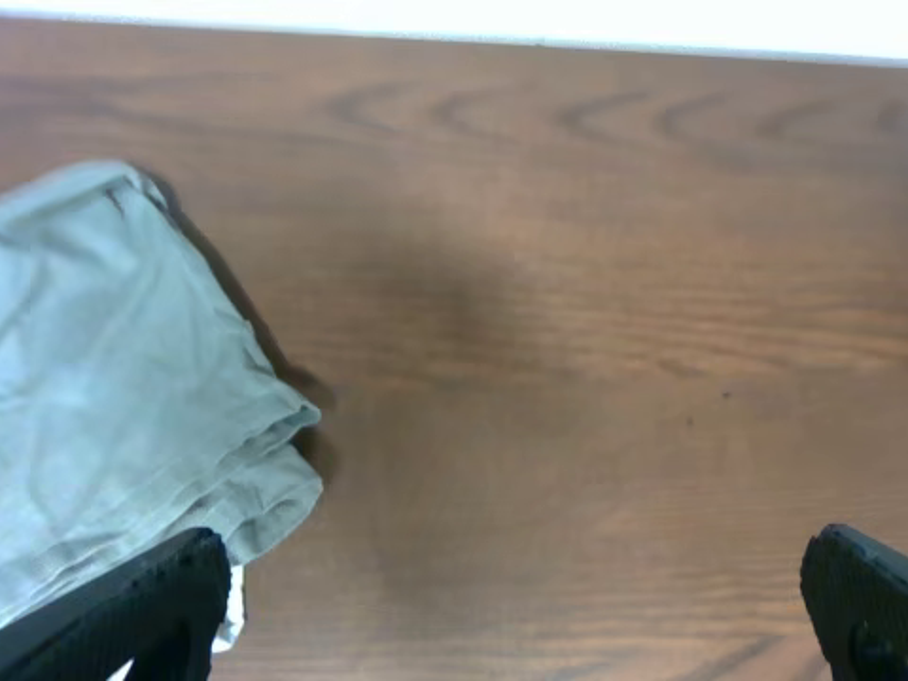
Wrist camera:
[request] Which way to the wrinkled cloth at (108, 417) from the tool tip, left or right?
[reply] Left for the wrinkled cloth at (108, 417).
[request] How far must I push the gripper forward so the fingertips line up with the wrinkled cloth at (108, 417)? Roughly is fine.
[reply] 8 in in the pointing direction.
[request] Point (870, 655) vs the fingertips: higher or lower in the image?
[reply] Point (870, 655) is lower in the image.
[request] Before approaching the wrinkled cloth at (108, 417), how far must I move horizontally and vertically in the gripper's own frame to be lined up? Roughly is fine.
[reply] It's 9 in left and 4 in down.
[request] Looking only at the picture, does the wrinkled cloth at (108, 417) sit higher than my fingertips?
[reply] Yes.
